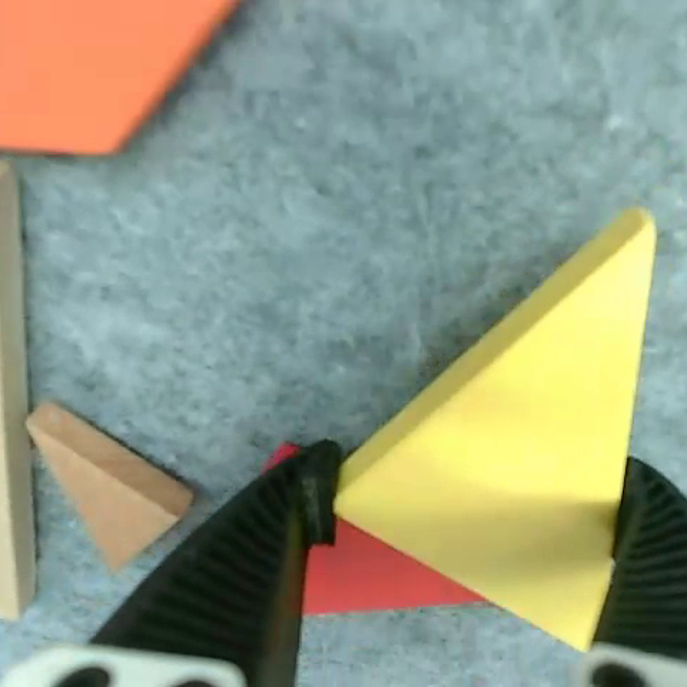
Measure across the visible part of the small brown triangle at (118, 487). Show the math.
True size ~ 3.6 cm
Edge pixels: (48, 402), (159, 537)
Size in pixels = sqrt((159 - 48)**2 + (537 - 402)**2) = 175 px
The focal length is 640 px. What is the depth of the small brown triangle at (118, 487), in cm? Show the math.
Distance from the camera = focal length * true size / size in pixels = 640 * 3.6 / 175 = 13.2 cm
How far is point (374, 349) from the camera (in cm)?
11.8
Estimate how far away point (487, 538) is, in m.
0.113
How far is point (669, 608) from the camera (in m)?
0.084
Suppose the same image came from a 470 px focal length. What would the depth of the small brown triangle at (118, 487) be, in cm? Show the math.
Distance from the camera = focal length * true size / size in pixels = 470 * 3.6 / 175 = 9.7 cm
